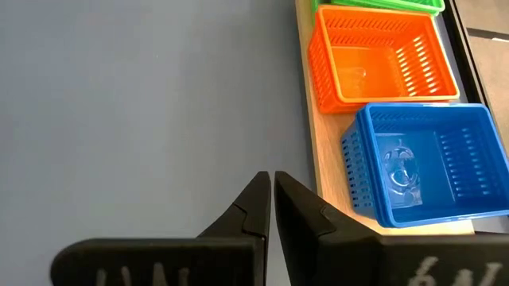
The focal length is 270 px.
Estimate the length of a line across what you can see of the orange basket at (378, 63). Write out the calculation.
Real span ≈ 15.1 cm
Opposite edges: (309, 61), (441, 46)
Span in the image = √((441 − 309)² + (61 − 46)²) = 133 px
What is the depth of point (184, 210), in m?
0.288
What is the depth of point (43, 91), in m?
0.292
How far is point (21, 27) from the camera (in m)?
0.309
